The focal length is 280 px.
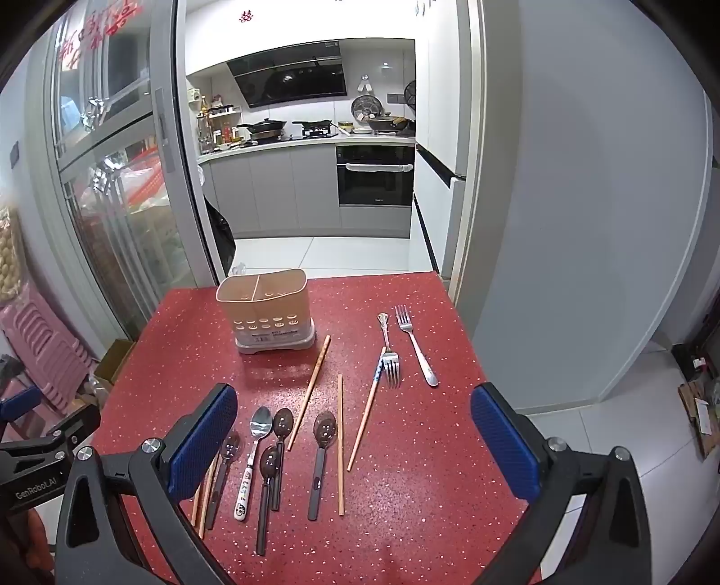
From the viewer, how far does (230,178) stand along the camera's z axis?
6.263 feet

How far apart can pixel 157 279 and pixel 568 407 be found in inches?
68.70

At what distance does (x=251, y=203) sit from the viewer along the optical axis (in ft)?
6.708

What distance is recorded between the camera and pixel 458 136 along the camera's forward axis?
0.486 m

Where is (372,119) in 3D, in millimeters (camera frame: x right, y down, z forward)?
(153, -1415, 1731)

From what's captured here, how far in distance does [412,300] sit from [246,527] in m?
0.545

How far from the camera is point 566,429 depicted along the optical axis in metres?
0.838

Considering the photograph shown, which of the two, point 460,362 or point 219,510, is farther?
point 460,362

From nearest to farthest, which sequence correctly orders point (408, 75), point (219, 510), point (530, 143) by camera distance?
point (219, 510), point (530, 143), point (408, 75)

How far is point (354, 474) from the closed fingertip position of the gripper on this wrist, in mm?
275

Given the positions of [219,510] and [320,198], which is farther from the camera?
[320,198]

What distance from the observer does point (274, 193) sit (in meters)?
1.981

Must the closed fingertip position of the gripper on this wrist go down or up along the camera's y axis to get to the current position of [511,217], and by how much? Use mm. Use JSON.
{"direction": "up", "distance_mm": 207}

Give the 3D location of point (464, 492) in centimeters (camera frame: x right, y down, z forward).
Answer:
(15.1, 25.1, 28.9)

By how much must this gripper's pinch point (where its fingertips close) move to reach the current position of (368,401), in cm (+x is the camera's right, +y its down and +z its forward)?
(2.4, 11.1, 28.6)

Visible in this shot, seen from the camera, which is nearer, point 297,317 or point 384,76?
point 297,317

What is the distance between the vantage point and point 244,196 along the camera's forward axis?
2.009 m

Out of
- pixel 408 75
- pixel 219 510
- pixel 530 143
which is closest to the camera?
pixel 219 510

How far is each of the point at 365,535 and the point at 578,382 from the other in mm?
999

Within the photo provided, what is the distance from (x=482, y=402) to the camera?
0.096 meters

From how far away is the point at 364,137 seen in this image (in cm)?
170.1

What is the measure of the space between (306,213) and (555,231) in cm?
189.7

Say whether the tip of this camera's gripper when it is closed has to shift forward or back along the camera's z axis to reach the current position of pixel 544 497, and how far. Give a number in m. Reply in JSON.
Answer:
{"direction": "back", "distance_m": 0.085}

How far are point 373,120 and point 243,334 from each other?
75.77 inches

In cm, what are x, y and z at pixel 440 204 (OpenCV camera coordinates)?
(24.8, -29.0, 71.1)

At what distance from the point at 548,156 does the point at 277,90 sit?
2.433 meters

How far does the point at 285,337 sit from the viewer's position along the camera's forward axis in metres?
0.489
